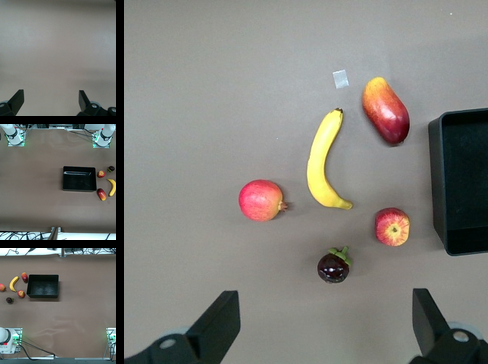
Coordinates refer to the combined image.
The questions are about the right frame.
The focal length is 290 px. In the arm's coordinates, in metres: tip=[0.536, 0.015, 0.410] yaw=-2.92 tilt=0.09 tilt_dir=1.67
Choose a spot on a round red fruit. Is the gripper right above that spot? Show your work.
Round red fruit: at (260, 200)
Spot straight below the gripper: (343, 179)
Error right in the picture ≈ -0.142 m
Error up in the picture ≈ -0.022 m
Picture right, in the arm's axes = (cos(yaw), sin(yaw)) = (cos(-2.92), sin(-2.92)) = (-0.976, -0.220)
Picture up, in the arm's axes = (-sin(yaw), cos(yaw)) = (0.220, -0.976)
Move = error right × picture right + error up × picture up = -0.142 × (-0.976, -0.220) + (-0.022) × (0.220, -0.976) = (0.134, 0.053) m
New position = tip + move = (0.536, 0.015) + (0.134, 0.053) = (0.670, 0.068) m
Length of the move = √(0.134² + 0.053²) = 0.144 m
Lined up (within 0.02 m)? 0.144 ≥ 0.02, so no
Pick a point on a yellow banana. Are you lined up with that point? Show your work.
Yellow banana: at (321, 158)
Spot straight below the gripper: (343, 179)
Error right in the picture ≈ -0.037 m
Error up in the picture ≈ 0.044 m
Picture right, in the arm's axes = (cos(yaw), sin(yaw)) = (cos(-2.92), sin(-2.92)) = (-0.976, -0.220)
Picture up, in the arm's axes = (-sin(yaw), cos(yaw)) = (0.220, -0.976)
Move = error right × picture right + error up × picture up = -0.037 × (-0.976, -0.220) + 0.044 × (0.220, -0.976) = (0.046, -0.035) m
New position = tip + move = (0.536, 0.015) + (0.046, -0.035) = (0.582, -0.020) m
Length of the move = √(0.046² + (-0.035)²) = 0.058 m
Lined up (within 0.02 m)? 0.058 ≥ 0.02, so no
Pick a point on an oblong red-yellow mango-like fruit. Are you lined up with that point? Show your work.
Oblong red-yellow mango-like fruit: at (385, 110)
Spot straight below the gripper: (343, 179)
Error right in the picture ≈ 0.075 m
Error up in the picture ≈ 0.125 m
Picture right, in the arm's axes = (cos(yaw), sin(yaw)) = (cos(-2.92), sin(-2.92)) = (-0.976, -0.220)
Picture up, in the arm's axes = (-sin(yaw), cos(yaw)) = (0.220, -0.976)
Move = error right × picture right + error up × picture up = 0.075 × (-0.976, -0.220) + 0.125 × (0.220, -0.976) = (-0.046, -0.139) m
New position = tip + move = (0.536, 0.015) + (-0.046, -0.139) = (0.490, -0.124) m
Length of the move = √((-0.046)² + (-0.139)²) = 0.146 m
Lined up (within 0.02 m)? 0.146 ≥ 0.02, so no
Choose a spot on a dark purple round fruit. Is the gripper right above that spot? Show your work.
Dark purple round fruit: at (334, 267)
Spot straight below the gripper: (343, 179)
Error right in the picture ≈ -0.019 m
Error up in the picture ≈ -0.159 m
Picture right, in the arm's axes = (cos(yaw), sin(yaw)) = (cos(-2.92), sin(-2.92)) = (-0.976, -0.220)
Picture up, in the arm's axes = (-sin(yaw), cos(yaw)) = (0.220, -0.976)
Move = error right × picture right + error up × picture up = -0.019 × (-0.976, -0.220) + (-0.159) × (0.220, -0.976) = (-0.016, 0.159) m
New position = tip + move = (0.536, 0.015) + (-0.016, 0.159) = (0.520, 0.174) m
Length of the move = √((-0.016)² + 0.159²) = 0.160 m
Lined up (within 0.02 m)? 0.160 ≥ 0.02, so no
